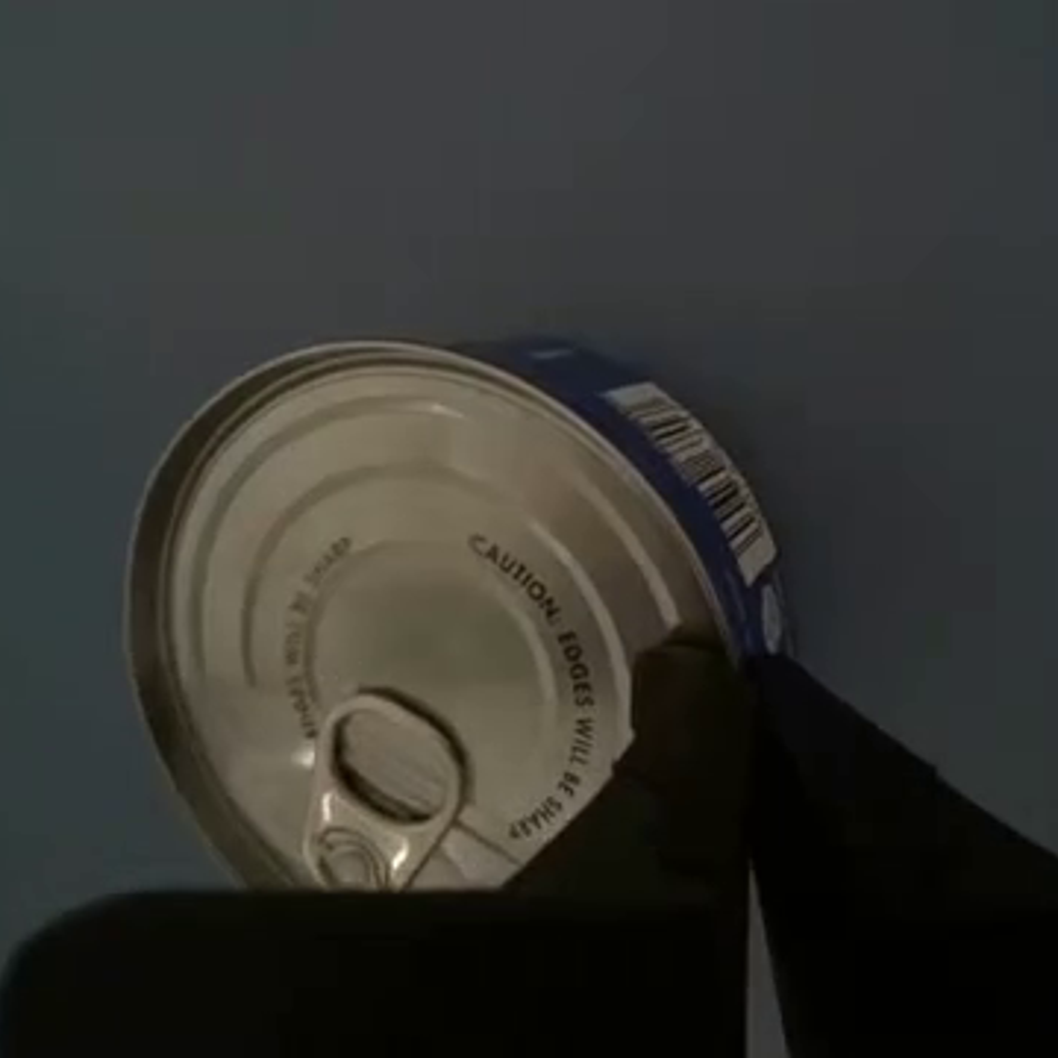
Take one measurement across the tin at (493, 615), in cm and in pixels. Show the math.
Actual span ≈ 8.7 cm
Edge pixels: (127, 615), (783, 615)
Span in the image = 783 - 127 = 656 px
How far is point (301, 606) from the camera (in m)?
0.118
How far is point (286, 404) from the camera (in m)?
0.112
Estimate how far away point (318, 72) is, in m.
0.150
